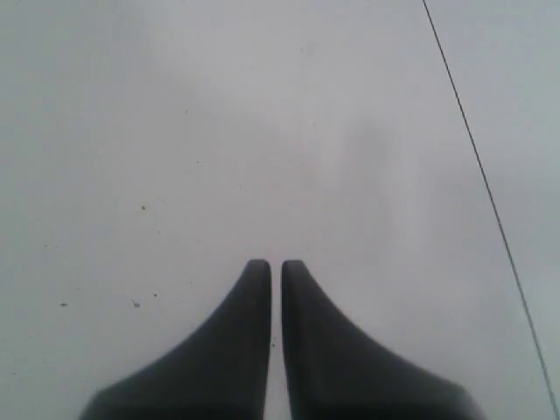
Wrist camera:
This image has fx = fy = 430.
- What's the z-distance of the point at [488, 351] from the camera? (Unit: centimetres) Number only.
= 69.1
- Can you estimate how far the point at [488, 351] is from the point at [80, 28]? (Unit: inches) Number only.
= 31.6
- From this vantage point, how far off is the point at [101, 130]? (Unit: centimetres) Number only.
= 61.5
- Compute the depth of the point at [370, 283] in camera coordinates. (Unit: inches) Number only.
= 26.1
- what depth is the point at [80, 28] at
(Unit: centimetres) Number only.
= 65.1
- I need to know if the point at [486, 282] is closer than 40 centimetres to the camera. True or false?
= False
